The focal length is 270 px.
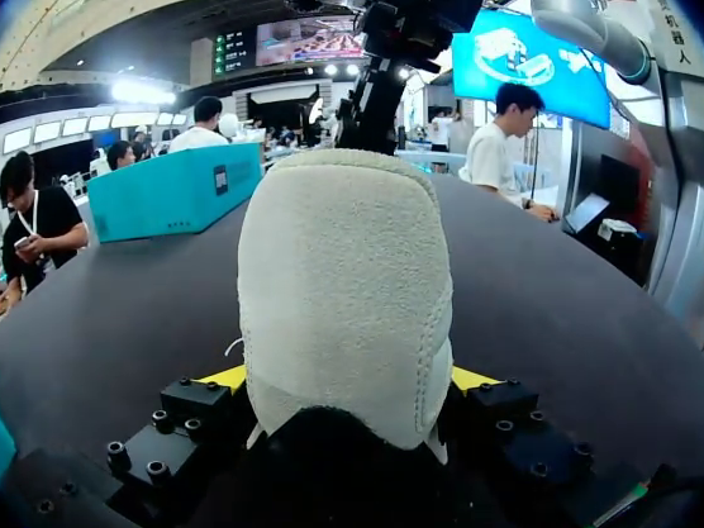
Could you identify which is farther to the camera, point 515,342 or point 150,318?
point 150,318

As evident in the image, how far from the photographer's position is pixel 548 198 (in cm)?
161.8

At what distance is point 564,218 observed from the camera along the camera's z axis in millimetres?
1130

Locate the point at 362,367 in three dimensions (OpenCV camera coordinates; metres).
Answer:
(0.003, 0.028, 0.067)

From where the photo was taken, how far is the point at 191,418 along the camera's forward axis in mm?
64

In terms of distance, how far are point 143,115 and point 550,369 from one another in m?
7.043

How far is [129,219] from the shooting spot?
0.366m

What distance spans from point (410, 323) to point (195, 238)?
395 millimetres

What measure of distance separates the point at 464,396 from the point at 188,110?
7570 millimetres

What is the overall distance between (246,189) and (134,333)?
48.6 centimetres

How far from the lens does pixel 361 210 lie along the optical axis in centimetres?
6.9

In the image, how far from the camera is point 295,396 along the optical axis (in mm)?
68

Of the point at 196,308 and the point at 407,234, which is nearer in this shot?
the point at 407,234

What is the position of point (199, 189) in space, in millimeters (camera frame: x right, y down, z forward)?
(-249, -122, 376)

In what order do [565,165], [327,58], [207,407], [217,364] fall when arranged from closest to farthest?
[207,407] < [217,364] < [565,165] < [327,58]

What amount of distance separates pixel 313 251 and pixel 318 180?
19mm

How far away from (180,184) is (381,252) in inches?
16.28

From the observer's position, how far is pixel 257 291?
73mm

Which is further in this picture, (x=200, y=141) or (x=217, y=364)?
(x=200, y=141)

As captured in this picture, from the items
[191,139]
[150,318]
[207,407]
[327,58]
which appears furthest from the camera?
[327,58]

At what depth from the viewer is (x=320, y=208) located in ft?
0.225

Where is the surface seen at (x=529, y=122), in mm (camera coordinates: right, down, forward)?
(783, -624, 863)

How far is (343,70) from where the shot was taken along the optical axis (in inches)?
199.29
